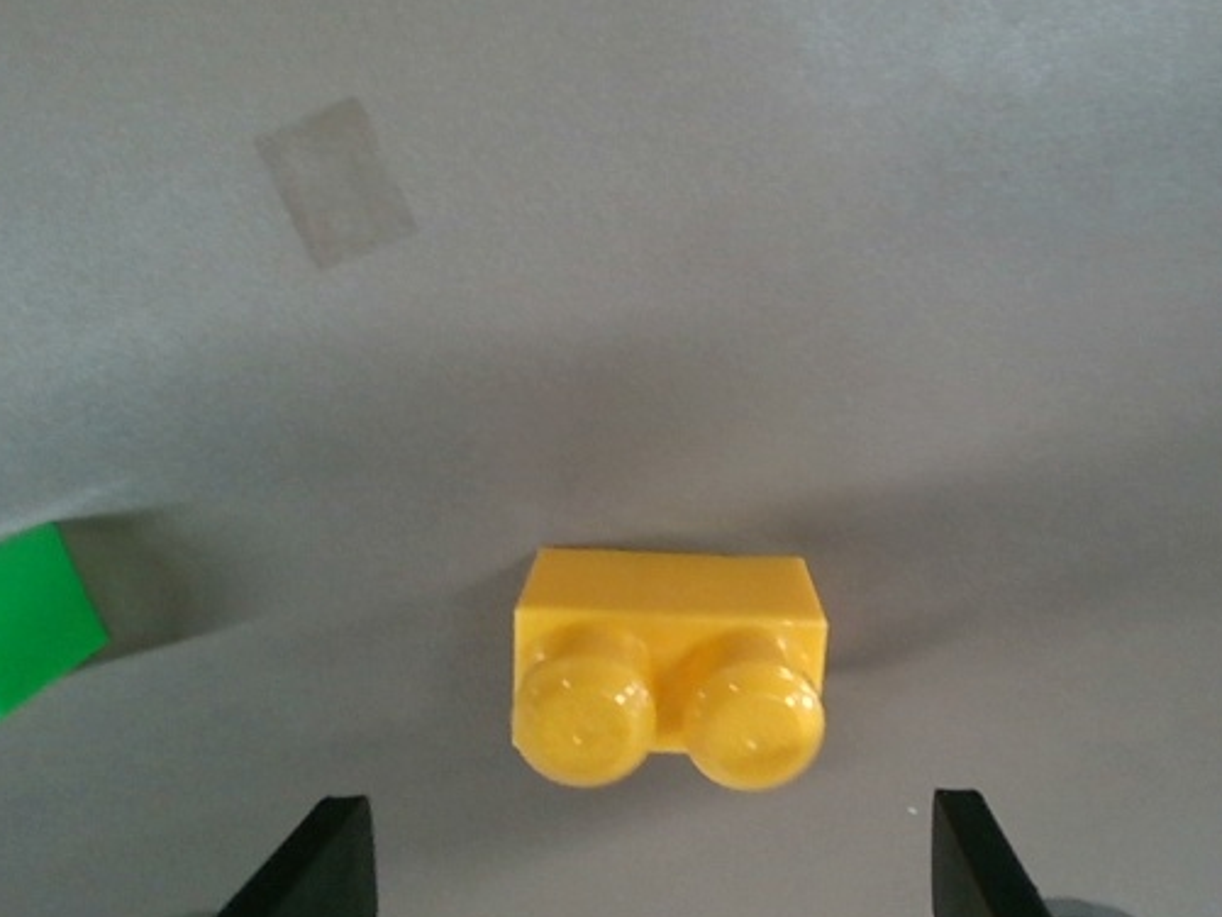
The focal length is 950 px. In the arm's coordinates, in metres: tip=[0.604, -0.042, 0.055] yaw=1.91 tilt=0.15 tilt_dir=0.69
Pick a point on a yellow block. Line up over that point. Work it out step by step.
Yellow block: at (647, 652)
Going straight down, the gripper lands at: (658, 732)
Gap right in the picture ≈ -0.001 m
Gap up in the picture ≈ 0.017 m
Picture right, in the arm's axes = (cos(yaw), sin(yaw)) = (cos(1.91), sin(1.91)) = (-0.333, 0.943)
Picture up, in the arm's axes = (-sin(yaw), cos(yaw)) = (-0.943, -0.333)
Move = gap right × picture right + gap up × picture up = -0.001 × (-0.333, 0.943) + 0.017 × (-0.943, -0.333) = (-0.016, -0.007) m
New position = tip + move = (0.604, -0.042) + (-0.016, -0.007) = (0.588, -0.049) m
Distance to move = √((-0.016)² + (-0.007)²) = 0.017 m
Lined up before the move (within 0.02 m)? 0.017 < 0.02, so yes
